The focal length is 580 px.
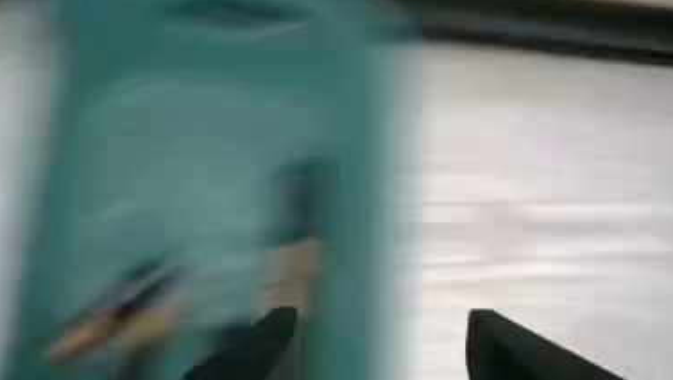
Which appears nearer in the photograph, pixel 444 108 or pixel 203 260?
pixel 203 260

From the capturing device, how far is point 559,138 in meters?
0.271

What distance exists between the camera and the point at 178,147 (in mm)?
214

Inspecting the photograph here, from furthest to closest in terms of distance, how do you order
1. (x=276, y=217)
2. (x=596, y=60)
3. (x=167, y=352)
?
(x=596, y=60) > (x=276, y=217) > (x=167, y=352)

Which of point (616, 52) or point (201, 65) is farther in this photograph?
point (616, 52)

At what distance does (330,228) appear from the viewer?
225 millimetres

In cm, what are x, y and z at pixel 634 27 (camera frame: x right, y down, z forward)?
(14.2, -7.7, 28.8)

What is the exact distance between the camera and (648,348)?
256mm

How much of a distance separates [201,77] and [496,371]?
171 mm

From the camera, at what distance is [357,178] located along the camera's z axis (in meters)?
0.234

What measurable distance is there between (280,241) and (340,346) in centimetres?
4.6

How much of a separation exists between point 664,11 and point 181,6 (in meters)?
0.229

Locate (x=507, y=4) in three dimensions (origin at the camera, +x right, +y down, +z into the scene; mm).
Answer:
(76, -83, 270)

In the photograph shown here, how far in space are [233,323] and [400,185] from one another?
0.088m

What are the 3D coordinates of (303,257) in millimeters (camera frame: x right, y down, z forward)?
(-13, 26, 219)

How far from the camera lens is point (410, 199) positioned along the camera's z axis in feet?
0.789

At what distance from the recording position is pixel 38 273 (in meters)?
0.188

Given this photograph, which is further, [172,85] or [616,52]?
[616,52]

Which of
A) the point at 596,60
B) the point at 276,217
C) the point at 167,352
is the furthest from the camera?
the point at 596,60

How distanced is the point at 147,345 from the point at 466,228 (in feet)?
0.442

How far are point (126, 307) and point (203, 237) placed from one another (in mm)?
36

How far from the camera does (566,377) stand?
0.075 m

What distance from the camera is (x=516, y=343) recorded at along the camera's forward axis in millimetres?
86
